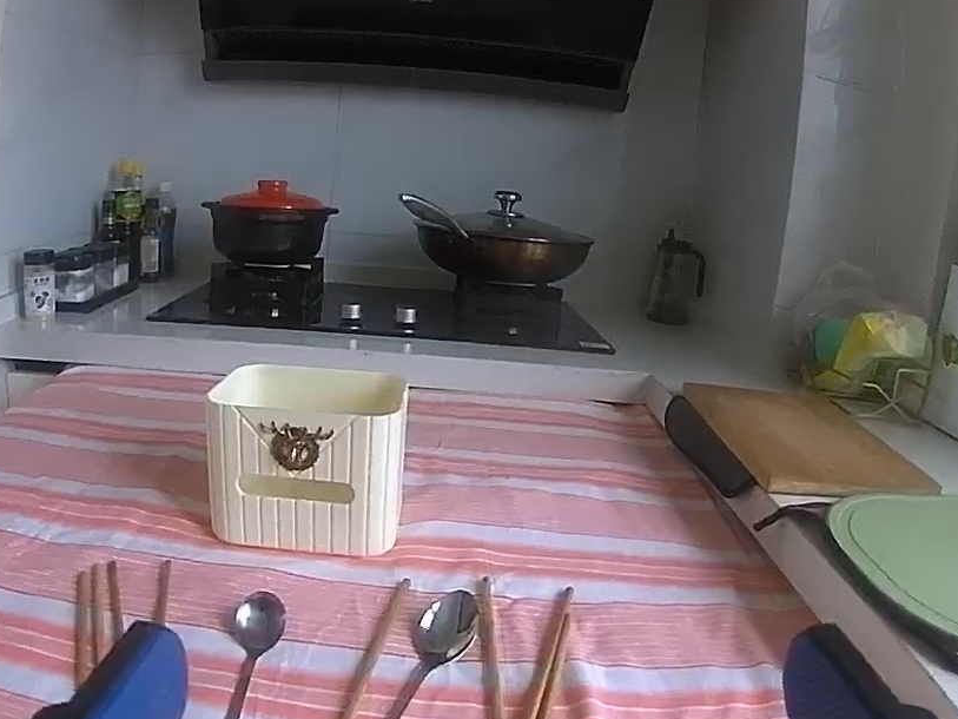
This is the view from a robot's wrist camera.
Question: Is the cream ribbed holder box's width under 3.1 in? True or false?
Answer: False

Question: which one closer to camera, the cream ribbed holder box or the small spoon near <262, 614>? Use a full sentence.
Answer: Looking at the cream ribbed holder box and the small spoon near <262, 614>, what sits nearer the lens is the small spoon.

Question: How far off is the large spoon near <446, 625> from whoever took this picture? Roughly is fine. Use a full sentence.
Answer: Along the camera's viewing axis, the large spoon near <446, 625> is 19 in out.

